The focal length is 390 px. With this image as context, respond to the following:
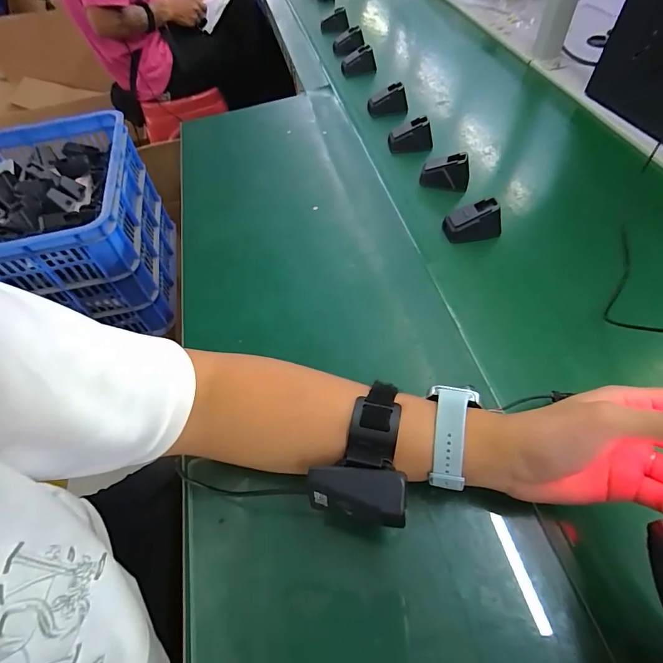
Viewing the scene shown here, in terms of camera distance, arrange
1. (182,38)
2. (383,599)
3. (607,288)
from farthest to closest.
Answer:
(182,38), (383,599), (607,288)

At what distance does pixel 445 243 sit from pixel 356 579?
0.515 metres

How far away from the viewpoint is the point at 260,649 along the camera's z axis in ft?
1.693

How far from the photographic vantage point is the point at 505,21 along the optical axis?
902 millimetres

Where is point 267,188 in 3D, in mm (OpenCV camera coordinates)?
(-98, -217, 589)

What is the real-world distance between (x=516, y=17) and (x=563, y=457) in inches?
41.75

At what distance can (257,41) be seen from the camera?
1375 mm

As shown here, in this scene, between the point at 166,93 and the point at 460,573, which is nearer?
the point at 460,573

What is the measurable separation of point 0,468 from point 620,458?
1.227 ft

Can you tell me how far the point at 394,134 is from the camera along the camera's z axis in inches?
24.20

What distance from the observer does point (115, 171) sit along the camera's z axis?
0.731 m

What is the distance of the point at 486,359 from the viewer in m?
0.411

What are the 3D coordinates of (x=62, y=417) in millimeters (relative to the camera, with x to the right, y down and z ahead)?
(-148, 47, 213)

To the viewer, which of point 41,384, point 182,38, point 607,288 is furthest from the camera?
point 182,38

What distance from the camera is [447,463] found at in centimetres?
27.7

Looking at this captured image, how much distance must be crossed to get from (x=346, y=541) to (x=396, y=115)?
73.2cm

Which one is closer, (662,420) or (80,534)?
(662,420)

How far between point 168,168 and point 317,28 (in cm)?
52.3

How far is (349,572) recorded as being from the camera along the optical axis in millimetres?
602

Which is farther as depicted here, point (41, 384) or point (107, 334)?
point (107, 334)

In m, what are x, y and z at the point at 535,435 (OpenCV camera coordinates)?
(0.133, 0.068, 0.253)

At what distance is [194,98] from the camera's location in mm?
1373

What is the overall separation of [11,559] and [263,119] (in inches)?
27.98
